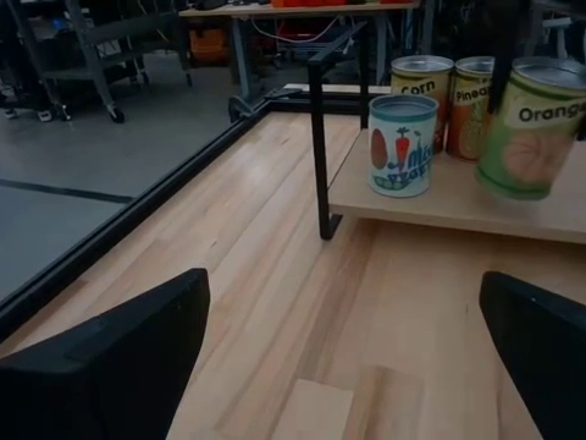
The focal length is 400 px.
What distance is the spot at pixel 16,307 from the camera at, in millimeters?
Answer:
about 359 millimeters
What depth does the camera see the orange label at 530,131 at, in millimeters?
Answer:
about 284 millimeters
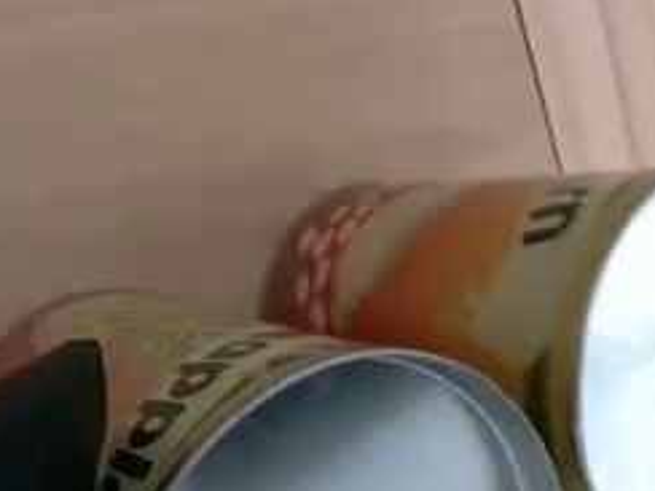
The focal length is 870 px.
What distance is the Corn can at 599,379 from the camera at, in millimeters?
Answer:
about 131 millimeters
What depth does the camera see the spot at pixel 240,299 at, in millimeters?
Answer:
about 204 millimeters
